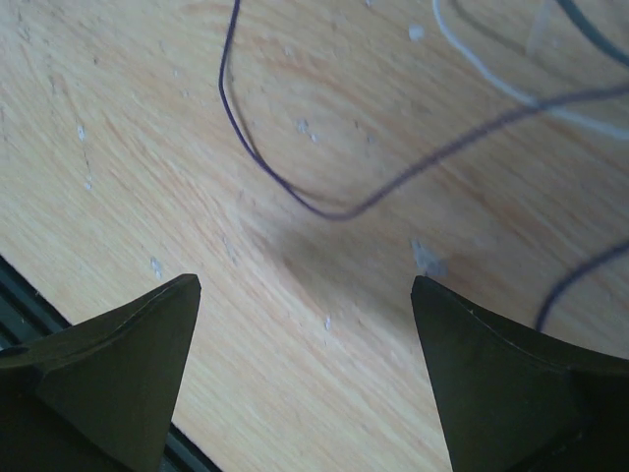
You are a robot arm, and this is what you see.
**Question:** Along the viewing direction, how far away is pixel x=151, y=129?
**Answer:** 19 centimetres

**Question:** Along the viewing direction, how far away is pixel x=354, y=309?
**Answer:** 17 centimetres

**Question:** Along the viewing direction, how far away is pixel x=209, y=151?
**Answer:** 18 centimetres

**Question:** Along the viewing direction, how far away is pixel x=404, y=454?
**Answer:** 17 centimetres

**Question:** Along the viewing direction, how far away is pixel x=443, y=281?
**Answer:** 15 centimetres

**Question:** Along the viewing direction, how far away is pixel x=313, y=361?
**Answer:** 18 centimetres

